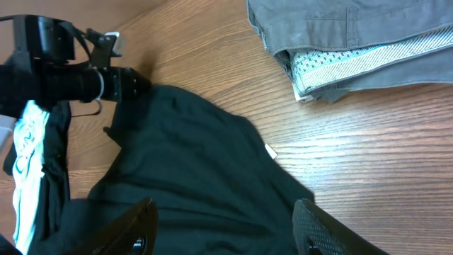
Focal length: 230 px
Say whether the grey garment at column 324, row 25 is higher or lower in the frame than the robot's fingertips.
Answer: Higher
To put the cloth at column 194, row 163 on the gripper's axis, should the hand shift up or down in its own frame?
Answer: Down
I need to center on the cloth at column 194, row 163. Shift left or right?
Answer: Left
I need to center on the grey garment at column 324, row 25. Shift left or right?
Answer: Right
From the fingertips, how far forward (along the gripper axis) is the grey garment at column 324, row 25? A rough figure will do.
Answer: 211 mm
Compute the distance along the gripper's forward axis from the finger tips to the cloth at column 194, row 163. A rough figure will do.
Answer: 294 mm
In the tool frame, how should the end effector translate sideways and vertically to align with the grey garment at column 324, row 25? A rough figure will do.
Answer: Right: 112 mm, up: 68 mm
